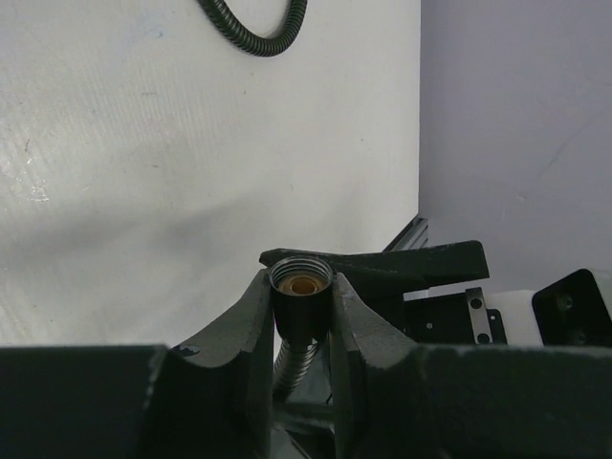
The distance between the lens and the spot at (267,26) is 29.8 centimetres.
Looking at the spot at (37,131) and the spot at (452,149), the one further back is the spot at (452,149).
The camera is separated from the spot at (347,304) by 10.7 centimetres.
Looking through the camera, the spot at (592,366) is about 3.3 centimetres away.
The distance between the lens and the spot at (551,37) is 53.6 centimetres.
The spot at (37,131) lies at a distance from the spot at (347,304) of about 17.4 centimetres.
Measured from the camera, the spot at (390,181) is 56.7 centimetres away.
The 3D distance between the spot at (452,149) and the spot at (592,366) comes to 69.7 centimetres.
